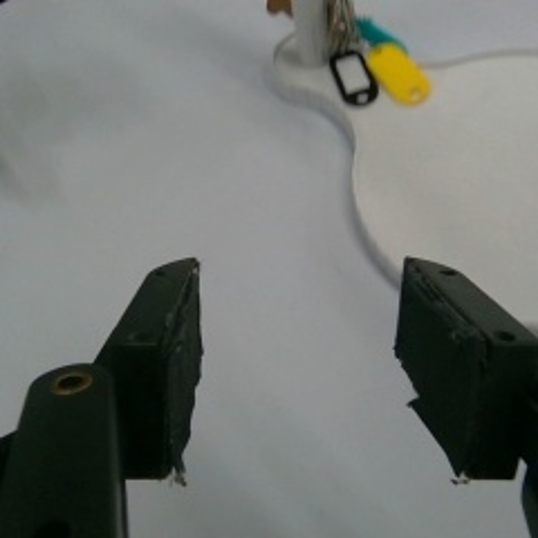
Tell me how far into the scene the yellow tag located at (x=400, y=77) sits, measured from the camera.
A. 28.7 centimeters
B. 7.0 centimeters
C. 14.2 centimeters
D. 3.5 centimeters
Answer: A.
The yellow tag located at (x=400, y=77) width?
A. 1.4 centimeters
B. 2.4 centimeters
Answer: B.
